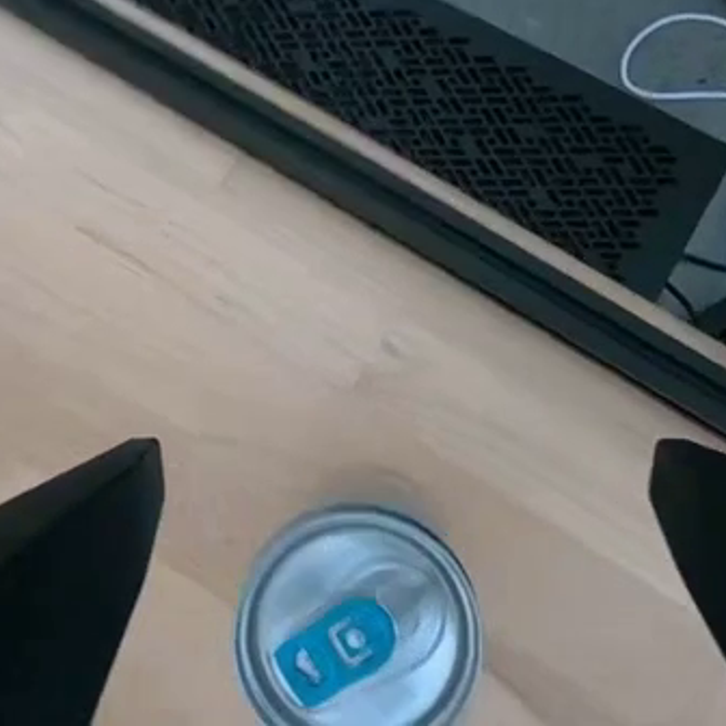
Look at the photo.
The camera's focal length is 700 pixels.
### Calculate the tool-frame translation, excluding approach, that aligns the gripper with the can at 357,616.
left by 0.7 centimeters, then down by 4.7 centimeters

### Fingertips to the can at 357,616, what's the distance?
approximately 5.0 centimeters

